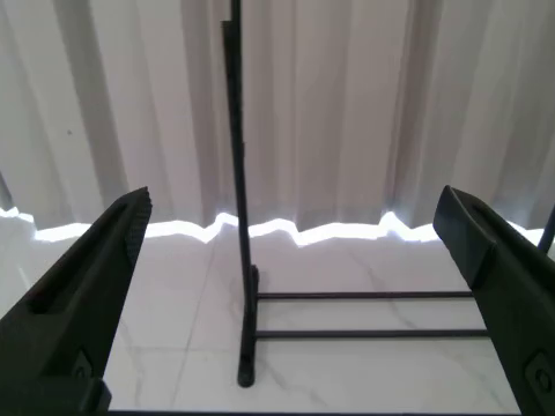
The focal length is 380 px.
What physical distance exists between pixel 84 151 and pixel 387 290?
110.7 centimetres

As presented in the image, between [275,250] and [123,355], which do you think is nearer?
[123,355]

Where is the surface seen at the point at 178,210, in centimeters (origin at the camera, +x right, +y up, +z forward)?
(-37.3, -1.2, 139.9)

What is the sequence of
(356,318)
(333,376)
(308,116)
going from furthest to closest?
(308,116), (356,318), (333,376)

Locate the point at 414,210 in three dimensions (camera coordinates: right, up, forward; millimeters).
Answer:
(493, -11, 1384)

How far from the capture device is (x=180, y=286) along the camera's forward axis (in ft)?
3.79

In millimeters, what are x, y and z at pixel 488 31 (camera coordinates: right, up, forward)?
(608, 510, 1108)

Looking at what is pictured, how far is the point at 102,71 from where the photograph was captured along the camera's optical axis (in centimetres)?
118.2

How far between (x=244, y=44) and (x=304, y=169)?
44.5 centimetres

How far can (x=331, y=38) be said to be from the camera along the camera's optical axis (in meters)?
1.12

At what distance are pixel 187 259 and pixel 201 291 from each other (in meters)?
0.17

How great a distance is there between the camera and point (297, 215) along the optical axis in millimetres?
1376

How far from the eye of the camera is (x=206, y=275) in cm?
119.5

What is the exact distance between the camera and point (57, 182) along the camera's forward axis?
134.7 centimetres

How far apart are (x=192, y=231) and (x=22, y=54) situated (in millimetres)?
785

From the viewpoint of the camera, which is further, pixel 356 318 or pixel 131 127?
pixel 131 127

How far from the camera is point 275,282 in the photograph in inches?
46.47

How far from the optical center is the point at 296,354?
0.94 m

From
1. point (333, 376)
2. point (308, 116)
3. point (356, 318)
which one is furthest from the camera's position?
point (308, 116)

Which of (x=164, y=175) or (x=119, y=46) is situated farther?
(x=164, y=175)

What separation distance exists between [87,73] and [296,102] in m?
0.68

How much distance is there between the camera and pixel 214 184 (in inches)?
53.98

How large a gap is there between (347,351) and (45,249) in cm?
105.8
